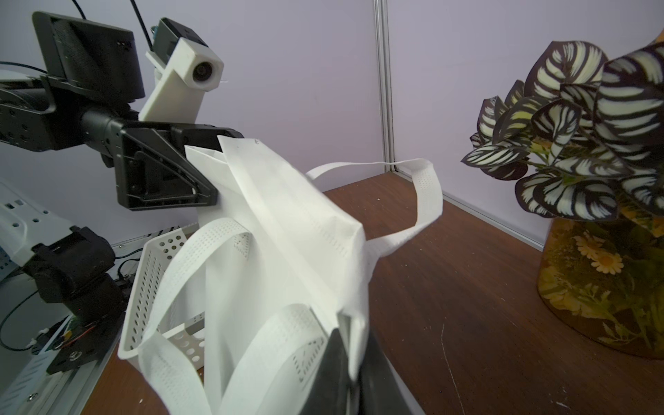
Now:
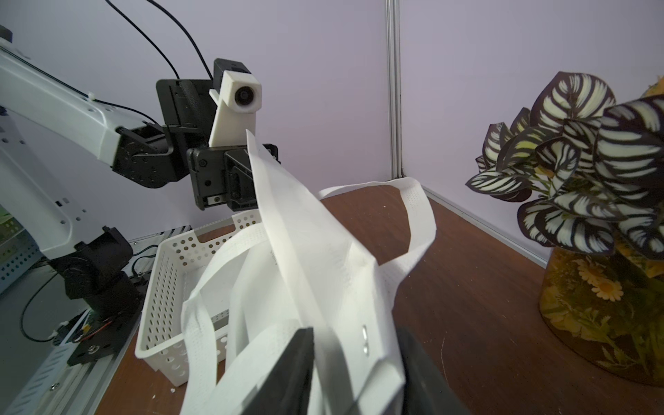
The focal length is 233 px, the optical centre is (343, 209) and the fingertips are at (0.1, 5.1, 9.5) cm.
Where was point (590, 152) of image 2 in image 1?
[588, 117]
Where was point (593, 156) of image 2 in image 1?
[592, 120]
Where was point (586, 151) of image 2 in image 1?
[584, 116]
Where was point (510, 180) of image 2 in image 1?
[507, 152]
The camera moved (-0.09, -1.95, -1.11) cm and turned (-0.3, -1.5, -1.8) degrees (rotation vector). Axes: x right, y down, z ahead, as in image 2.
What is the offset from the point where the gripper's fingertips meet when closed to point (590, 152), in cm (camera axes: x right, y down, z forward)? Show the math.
Same point in image 1: (588, 117)
Lens distortion: small
Corrected for the turn = (588, 117) rotated by (0.3, 1.5, 1.8) degrees = (605, 121)
Disparity in y = 121 - 152 = -31 px
Pixels from centre = 121 - 209 = -88 px
Depth = (focal length * move down - pixels from centre * move ahead) / disparity = (233 * (-1.95) - (-88) * (-1.11)) / (-31) = (-454.35 - 97.68) / (-31) = -552.03 / (-31) = 17.8 cm
Right of the camera ≈ 18.9 cm
Down from the camera ≈ -4.1 cm
Offset = (right, down, depth) - fingertips = (18.9, -4.1, 17.8) - (0.1, 5.1, 9.5) = (18.8, -9.2, 8.3) cm
Is that point where the fingertips would close? no
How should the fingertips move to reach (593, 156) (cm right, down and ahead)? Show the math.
Same point in image 1: (592, 120)
Lens distortion: small
Corrected for the turn = (592, 120) rotated by (0.3, 1.5, 1.8) degrees = (609, 124)
Disparity in y = 124 - 156 = -32 px
Pixels from centre = 124 - 209 = -85 px
Depth = (focal length * move down - pixels from centre * move ahead) / disparity = (233 * (-1.95) - (-85) * (-1.11)) / (-32) = (-454.35 - 94.35) / (-32) = -548.7 / (-32) = 17.1 cm
Right of the camera ≈ 18.4 cm
Down from the camera ≈ -3.7 cm
Offset = (right, down, depth) - fingertips = (18.4, -3.7, 17.1) - (0.1, 5.1, 9.5) = (18.3, -8.8, 7.6) cm
Is that point where the fingertips would close? no
